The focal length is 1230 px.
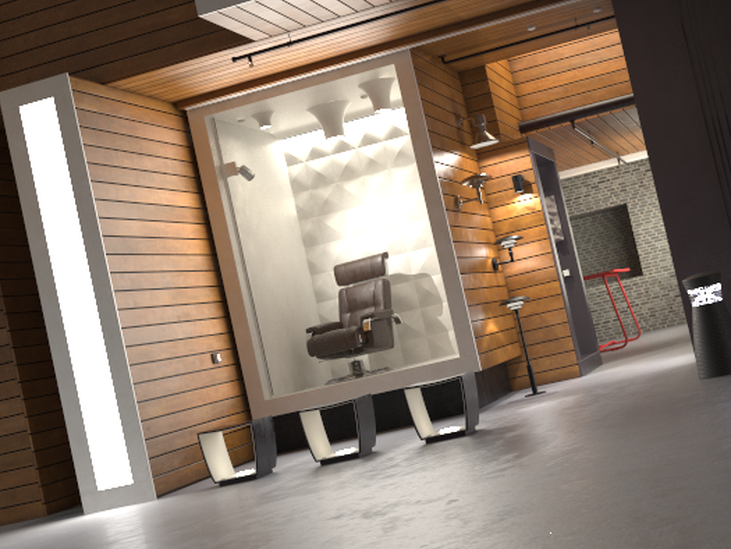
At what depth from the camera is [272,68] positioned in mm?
10048

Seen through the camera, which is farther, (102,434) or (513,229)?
(513,229)

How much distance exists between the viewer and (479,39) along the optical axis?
34.4 ft

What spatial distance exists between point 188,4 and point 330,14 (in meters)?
1.16

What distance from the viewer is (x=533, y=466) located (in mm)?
5649

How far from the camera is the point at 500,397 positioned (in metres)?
11.1

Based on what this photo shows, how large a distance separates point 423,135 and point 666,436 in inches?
194

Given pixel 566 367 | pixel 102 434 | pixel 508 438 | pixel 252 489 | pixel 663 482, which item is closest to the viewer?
pixel 663 482

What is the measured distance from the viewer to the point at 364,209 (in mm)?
11953

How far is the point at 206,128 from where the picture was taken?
34.8 feet

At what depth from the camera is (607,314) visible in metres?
19.0

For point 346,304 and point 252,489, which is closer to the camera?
point 252,489

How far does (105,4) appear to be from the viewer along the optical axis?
9.48 m

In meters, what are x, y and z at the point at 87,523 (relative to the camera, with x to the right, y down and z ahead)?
(-1.79, 1.61, 8.26)

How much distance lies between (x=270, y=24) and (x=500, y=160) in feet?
11.5

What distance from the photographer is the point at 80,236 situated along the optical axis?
902 cm

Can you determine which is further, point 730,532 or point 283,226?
point 283,226

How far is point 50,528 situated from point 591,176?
1241 cm

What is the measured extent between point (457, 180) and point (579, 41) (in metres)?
3.01

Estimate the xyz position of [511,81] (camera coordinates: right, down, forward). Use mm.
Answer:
(1531, -2025, 12829)

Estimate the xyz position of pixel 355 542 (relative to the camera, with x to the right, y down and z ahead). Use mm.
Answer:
(-33, 1000, 4660)

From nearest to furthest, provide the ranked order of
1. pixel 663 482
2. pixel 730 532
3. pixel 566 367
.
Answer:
pixel 730 532
pixel 663 482
pixel 566 367

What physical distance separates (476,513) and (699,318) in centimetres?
394
